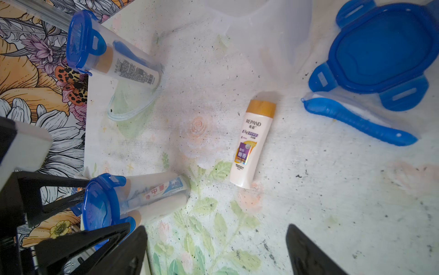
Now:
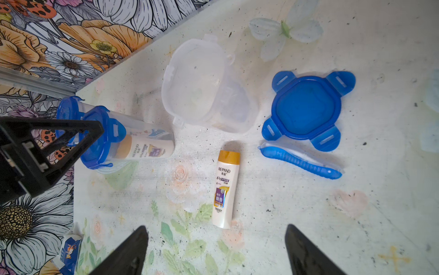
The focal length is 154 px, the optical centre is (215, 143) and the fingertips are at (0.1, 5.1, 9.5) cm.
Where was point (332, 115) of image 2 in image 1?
[422, 60]
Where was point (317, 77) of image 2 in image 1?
[411, 5]
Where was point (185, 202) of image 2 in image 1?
[199, 157]
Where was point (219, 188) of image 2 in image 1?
[244, 142]
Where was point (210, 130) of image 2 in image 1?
[241, 77]
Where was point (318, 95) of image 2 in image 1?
[406, 31]
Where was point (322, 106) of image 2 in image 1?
[409, 48]
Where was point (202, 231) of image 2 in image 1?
[215, 190]
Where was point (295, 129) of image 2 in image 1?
[359, 78]
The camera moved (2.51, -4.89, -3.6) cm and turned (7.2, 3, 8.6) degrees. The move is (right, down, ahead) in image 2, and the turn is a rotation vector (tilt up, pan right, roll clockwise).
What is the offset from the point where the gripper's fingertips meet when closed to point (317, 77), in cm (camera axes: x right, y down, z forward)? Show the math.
Match in image 1: (411, 5)
Lens distortion: small
With the camera's turn undone = (411, 5) rotated by (-7.2, -3, -8.6) degrees = (356, 21)
Parallax in y = 21 - 77 = -56 px
Pixels from centre = 21 - 143 = -122 px
Depth = (focal length · move down - pixels from centre · move ahead) / parallax = (154 · (-4.89) - (-122) · (-3.6)) / (-56) = (-753.06 - 439.2) / (-56) = -1192.26 / (-56) = 21.3 cm
Right of the camera ≈ 14.1 cm
Down from the camera ≈ -8.5 cm
Offset = (right, down, depth) - fingertips = (14.1, -8.5, 21.3) - (0.1, 5.1, 9.5) = (14.0, -13.6, 11.8) cm
Would the fingertips close on that exact spot? no
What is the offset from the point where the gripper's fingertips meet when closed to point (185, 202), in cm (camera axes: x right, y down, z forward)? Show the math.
Match in image 1: (199, 157)
Lens distortion: small, but non-square pixels can throw off triangulation
Depth by eye ≈ 32.7 cm
Right of the camera ≈ -6.4 cm
Down from the camera ≈ 11.6 cm
Offset = (right, down, depth) - fingertips = (-6.4, 11.6, 32.7) - (0.1, 5.1, 9.5) = (-6.5, 6.5, 23.2) cm
Would the fingertips close on that exact spot? no
